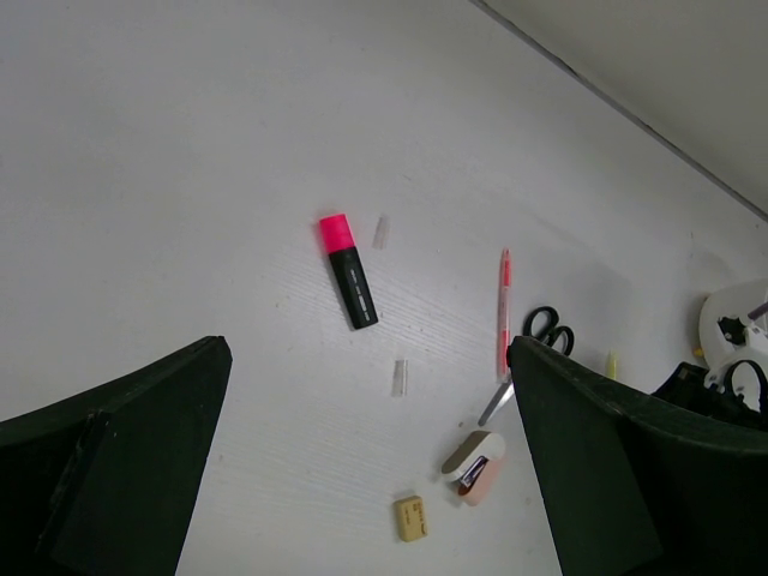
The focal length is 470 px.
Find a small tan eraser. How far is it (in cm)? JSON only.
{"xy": [409, 509], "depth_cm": 40.2}
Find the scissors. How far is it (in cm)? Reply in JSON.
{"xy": [550, 333], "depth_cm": 51.2}
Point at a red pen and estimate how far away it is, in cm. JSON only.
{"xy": [505, 275], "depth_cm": 50.7}
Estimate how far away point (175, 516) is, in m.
0.112
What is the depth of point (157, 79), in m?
0.396
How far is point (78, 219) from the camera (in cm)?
35.1
